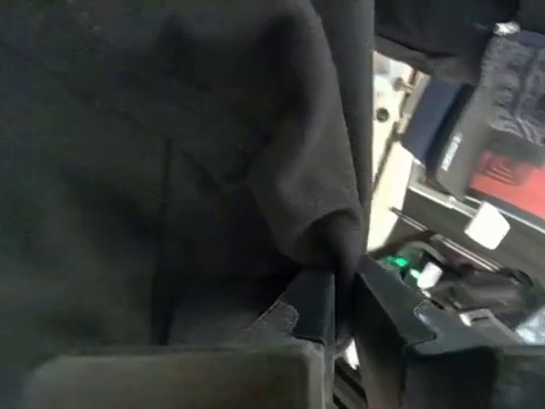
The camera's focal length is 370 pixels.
- What is the distance between the camera and the spot at [296, 176]? [cm] Roughly is fine.
- 10 centimeters
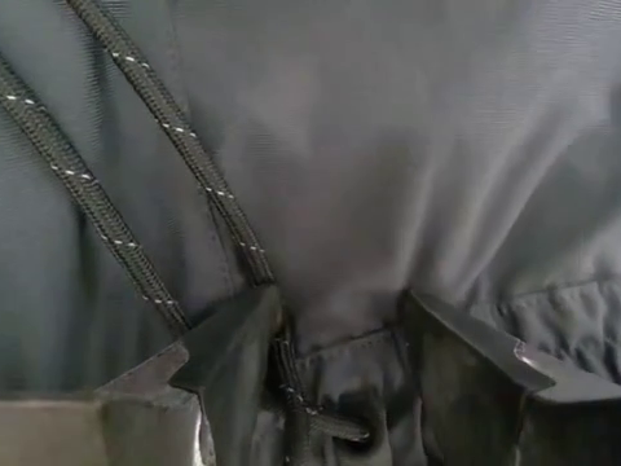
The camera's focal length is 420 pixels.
- What is the distance between the camera and the spot at [502, 350]? [cm] Roughly is fine.
- 7 centimeters
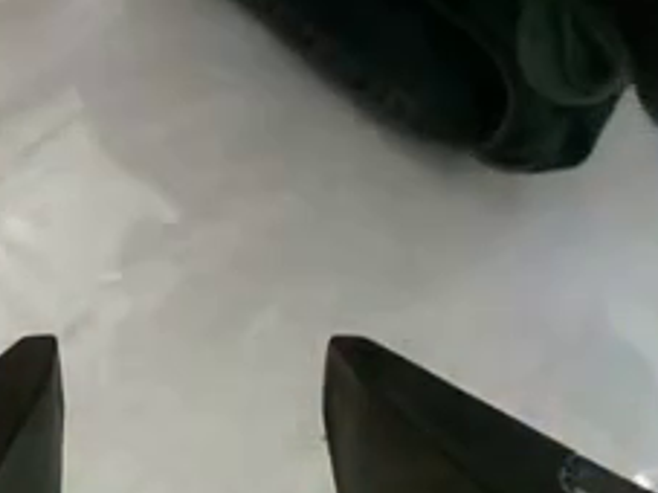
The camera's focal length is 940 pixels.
- What is the distance between the camera and the spot at [421, 410]? [cm] Roughly is fine.
- 9 centimeters
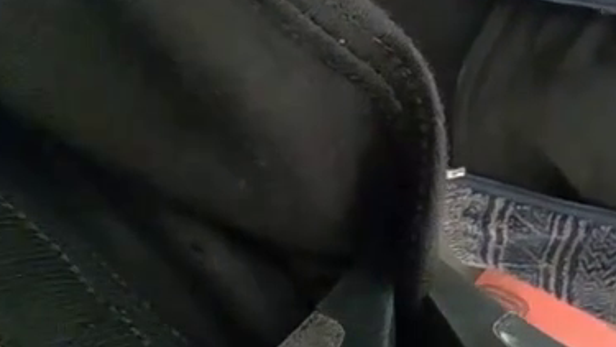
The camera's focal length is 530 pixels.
- What is the distance between the camera and the spot at [299, 148]? [cm] Roughly is fine.
- 11 centimeters
